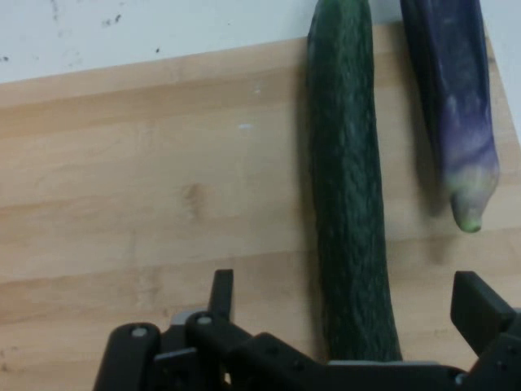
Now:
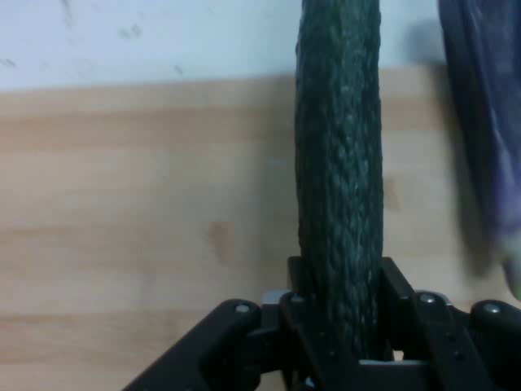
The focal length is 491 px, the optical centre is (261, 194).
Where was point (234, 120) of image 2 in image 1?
[206, 92]
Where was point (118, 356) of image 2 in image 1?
[111, 308]
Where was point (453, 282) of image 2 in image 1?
[411, 223]
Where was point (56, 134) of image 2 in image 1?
[50, 118]
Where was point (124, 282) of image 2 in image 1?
[114, 244]
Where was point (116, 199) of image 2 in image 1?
[104, 172]
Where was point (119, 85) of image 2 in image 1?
[103, 70]
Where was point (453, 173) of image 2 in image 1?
[409, 124]
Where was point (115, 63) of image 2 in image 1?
[99, 51]
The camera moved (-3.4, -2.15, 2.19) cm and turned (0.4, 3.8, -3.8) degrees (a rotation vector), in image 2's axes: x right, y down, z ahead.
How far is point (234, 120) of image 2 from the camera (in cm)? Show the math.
In image 1: (206, 92)
Lens distortion: small
With the camera's turn undone = (206, 92) rotated by (-0.4, -3.8, 3.8) degrees = (180, 90)
Disparity in x = 180 - 234 = -54 px
Pixels from centre = 180 - 261 = -81 px
Depth = (focal length * move right - pixels from centre * move ahead) / disparity = (491 * (-3.4) - (-81) * 2.19) / (-54) = (-1669.4 - (-177.39)) / (-54) = -1492.01 / (-54) = 27.6 cm
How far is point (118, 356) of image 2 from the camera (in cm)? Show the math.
In image 1: (111, 308)
Lens distortion: small
With the camera's turn undone = (111, 308) rotated by (-0.4, -3.8, 3.8) degrees = (67, 303)
Disparity in y = 303 - 356 = -53 px
Pixels from centre = 303 - 194 = 109 px
Depth = (focal length * move down - pixels from centre * move ahead) / disparity = (491 * (-2.15) - 109 * 2.19) / (-53) = (-1055.65 - 238.71) / (-53) = -1294.36 / (-53) = 24.4 cm
